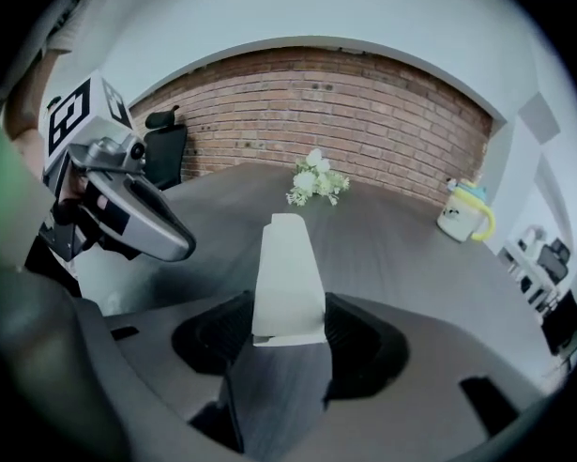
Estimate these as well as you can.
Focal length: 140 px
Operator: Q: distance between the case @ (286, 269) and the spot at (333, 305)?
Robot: 5.3cm
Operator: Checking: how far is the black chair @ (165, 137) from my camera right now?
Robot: 69.6cm
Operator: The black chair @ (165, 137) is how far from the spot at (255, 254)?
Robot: 119.1cm
